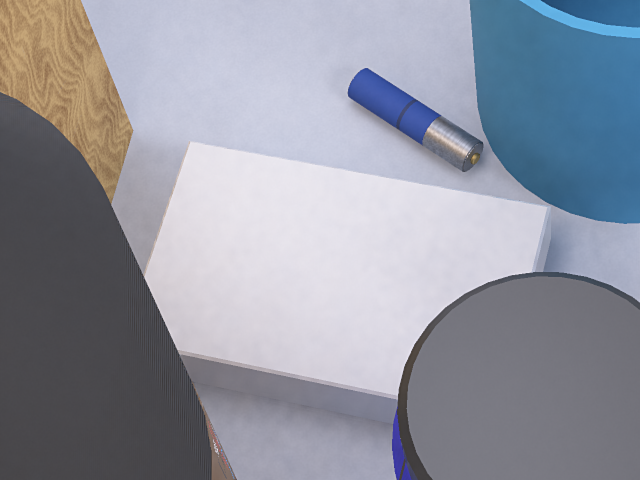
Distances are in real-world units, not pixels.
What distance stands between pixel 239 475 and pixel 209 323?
4.3 cm

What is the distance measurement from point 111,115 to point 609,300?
22.5 cm

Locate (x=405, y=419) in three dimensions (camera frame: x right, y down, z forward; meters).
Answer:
(0.016, 0.034, 0.352)

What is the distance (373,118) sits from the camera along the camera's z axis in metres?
0.56

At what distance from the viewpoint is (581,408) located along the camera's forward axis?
348 millimetres

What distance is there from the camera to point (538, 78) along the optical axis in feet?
1.58

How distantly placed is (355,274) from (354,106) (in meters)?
0.07

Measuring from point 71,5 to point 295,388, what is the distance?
12.0 centimetres

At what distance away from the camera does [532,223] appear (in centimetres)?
51.2

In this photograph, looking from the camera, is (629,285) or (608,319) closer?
(608,319)

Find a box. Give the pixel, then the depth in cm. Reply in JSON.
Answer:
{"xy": [322, 272], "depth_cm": 51.3}

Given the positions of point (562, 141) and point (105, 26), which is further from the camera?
point (105, 26)

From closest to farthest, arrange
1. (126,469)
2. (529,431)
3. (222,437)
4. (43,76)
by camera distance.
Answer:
(126,469) → (529,431) → (43,76) → (222,437)

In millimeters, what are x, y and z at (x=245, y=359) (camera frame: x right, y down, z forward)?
(-20, 33, 503)

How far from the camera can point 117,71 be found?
57.6cm

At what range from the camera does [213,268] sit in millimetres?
517

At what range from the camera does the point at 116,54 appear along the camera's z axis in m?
0.58

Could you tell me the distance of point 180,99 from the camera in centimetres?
56.9
